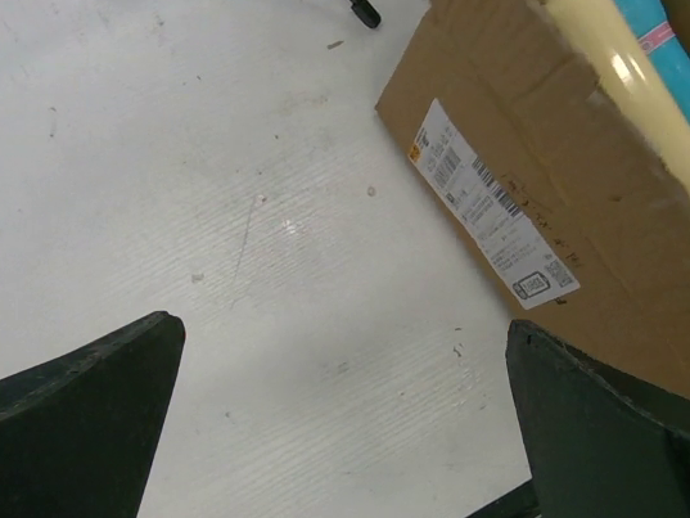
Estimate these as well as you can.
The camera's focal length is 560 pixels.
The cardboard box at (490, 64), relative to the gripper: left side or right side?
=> right
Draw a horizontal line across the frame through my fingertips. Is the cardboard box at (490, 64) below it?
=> no
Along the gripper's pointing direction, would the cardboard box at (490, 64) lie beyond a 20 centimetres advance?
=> no
